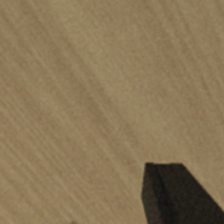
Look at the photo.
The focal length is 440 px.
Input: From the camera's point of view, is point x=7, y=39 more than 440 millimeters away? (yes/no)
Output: no
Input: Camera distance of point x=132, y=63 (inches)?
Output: 8.6 inches, roughly.
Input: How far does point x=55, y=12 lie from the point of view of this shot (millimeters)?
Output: Its depth is about 198 millimeters.
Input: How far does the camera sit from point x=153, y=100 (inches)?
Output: Depth: 9.1 inches.
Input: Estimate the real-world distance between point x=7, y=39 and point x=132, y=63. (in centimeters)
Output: My estimate is 6.1 centimeters.
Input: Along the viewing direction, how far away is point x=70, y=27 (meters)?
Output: Estimated at 0.203 meters.
